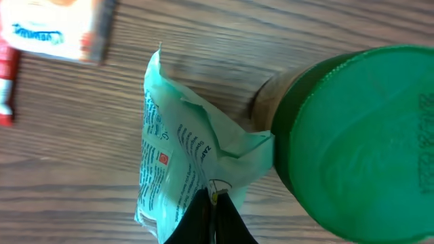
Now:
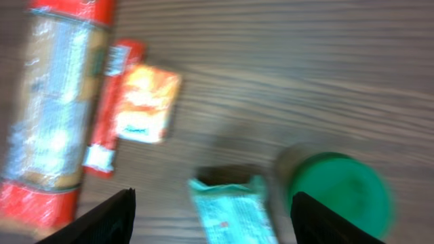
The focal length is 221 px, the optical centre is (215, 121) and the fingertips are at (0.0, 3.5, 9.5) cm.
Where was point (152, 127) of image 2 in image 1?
[67, 27]
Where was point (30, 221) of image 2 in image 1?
out of view
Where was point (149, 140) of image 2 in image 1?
[67, 55]
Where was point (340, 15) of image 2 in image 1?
out of view
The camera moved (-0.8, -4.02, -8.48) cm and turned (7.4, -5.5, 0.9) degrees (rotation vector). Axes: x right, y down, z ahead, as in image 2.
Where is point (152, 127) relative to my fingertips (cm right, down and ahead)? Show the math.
In image 1: (67, 27)
Lens distortion: small
With the camera's turn undone = (67, 27) rotated by (-7.4, 5.5, -0.9) degrees = (100, 65)
Shift in y = 65 − 127 = -62 px
Pixels from centre = 65 − 121 = -56 px
Depth = (focal length × move down − pixels from centre × move ahead) ÷ shift = (221 × (-4.02) − (-56) × (-8.48)) ÷ (-62) = (-888.42 − 474.88) ÷ (-62) = -1363.3 ÷ (-62) = 22.0 cm
Right of the camera = (x − centre x) × depth ÷ focal length = (152 − 215) × 22.0 ÷ 221 = -6.3 cm
Down from the camera = (y − centre y) × depth ÷ focal length = (127 − 121) × 22.0 ÷ 221 = 0.6 cm
From the fingertips = (right, down, depth) − fingertips = (-6.3, 0.6, 22.0) − (0.0, 3.5, 9.5) = (-6.3, -2.9, 12.5) cm
Between the fingers? no
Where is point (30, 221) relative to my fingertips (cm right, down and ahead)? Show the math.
In image 1: out of view, so can't triangulate
Depth ≈ 23.2 cm
Right of the camera ≈ -19.7 cm
Down from the camera ≈ 10.7 cm
From the fingertips = (right, down, depth) − fingertips = (-19.7, 10.7, 23.2) − (0.0, 3.5, 9.5) = (-19.7, 7.2, 13.7) cm
Between the fingers? no
